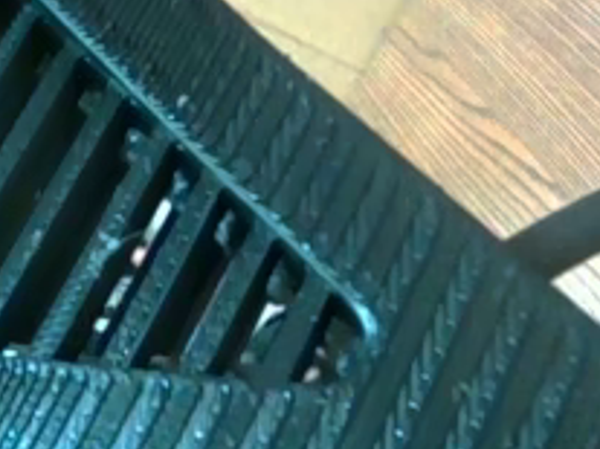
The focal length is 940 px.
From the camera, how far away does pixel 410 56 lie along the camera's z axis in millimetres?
794

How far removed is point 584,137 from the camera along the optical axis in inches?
23.45

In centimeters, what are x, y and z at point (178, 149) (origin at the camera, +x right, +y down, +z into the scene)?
(-0.8, -0.5, 6.4)

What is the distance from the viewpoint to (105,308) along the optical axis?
0.061 meters

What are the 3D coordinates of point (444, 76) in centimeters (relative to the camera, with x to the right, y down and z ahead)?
(10.3, -11.0, 74.3)

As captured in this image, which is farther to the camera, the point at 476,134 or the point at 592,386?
the point at 476,134

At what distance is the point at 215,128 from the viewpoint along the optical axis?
0.204 ft

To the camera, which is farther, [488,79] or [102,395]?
[488,79]

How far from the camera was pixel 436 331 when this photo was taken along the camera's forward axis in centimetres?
6.0

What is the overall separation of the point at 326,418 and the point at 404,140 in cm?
71.1

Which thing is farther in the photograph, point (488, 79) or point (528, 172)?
point (488, 79)

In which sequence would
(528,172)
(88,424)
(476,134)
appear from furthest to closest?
(476,134), (528,172), (88,424)

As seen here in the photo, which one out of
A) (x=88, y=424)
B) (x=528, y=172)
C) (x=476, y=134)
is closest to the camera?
(x=88, y=424)

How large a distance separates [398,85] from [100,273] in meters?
0.748

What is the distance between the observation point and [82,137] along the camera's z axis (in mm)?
65

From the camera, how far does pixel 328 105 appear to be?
6.4cm

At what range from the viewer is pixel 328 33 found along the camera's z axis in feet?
2.785

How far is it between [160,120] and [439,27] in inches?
28.70

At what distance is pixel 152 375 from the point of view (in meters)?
0.058

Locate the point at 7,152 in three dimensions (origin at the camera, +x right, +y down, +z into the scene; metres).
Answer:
(-0.021, -0.005, 0.065)
